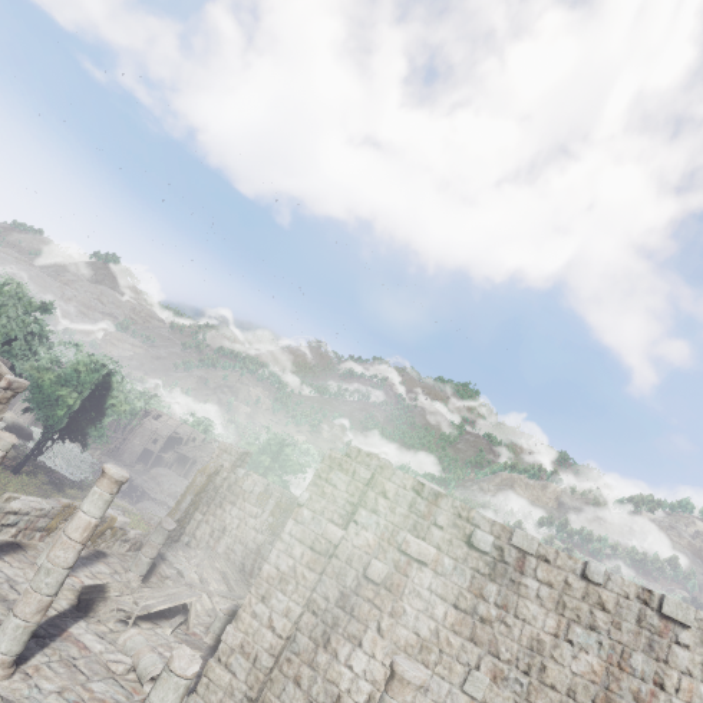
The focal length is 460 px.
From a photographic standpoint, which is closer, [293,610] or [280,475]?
[293,610]

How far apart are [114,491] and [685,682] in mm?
11546

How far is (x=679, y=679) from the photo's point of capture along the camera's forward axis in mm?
7955

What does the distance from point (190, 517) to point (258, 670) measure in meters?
13.4

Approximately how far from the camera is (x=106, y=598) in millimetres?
13850

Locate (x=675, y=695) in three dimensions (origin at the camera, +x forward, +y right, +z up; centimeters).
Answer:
(788, 590, -627)

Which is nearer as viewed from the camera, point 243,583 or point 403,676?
point 403,676

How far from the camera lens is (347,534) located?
10.8m

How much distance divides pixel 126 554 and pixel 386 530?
1364cm

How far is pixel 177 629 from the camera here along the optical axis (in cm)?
1480

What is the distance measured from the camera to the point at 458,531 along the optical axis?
10182mm

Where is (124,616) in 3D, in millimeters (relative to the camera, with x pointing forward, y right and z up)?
(13450, -6293, -7470)

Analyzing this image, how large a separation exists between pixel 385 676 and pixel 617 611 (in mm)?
4849

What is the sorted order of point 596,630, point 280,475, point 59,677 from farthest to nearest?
point 280,475 > point 59,677 > point 596,630

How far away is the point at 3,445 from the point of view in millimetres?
11308

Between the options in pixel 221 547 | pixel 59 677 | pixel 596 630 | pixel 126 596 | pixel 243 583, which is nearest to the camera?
pixel 596 630

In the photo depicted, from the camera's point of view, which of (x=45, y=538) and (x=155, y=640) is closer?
(x=155, y=640)

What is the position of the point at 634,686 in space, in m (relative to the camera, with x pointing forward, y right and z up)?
(8.10, 5.28, -6.24)

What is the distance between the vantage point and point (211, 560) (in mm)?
20806

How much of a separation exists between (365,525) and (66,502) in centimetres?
1159

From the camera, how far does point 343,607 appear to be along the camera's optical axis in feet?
33.3

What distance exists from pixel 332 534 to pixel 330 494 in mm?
896

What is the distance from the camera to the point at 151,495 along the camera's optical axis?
64.2 meters
